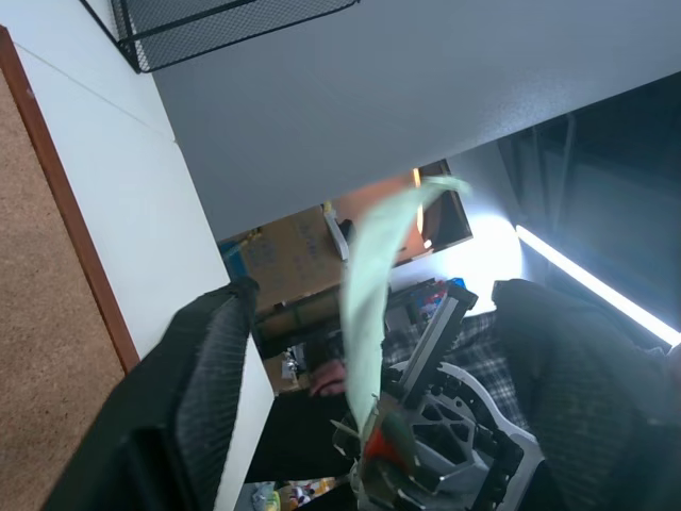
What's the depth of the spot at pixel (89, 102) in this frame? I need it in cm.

36.3 centimeters.

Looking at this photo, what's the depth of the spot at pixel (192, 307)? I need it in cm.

8.5 centimeters.

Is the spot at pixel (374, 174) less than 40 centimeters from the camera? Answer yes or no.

No.

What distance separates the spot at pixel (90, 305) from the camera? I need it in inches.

9.3 inches.

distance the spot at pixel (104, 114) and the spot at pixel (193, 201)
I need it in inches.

8.2 inches.

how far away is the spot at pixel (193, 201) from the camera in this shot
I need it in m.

0.586 meters.

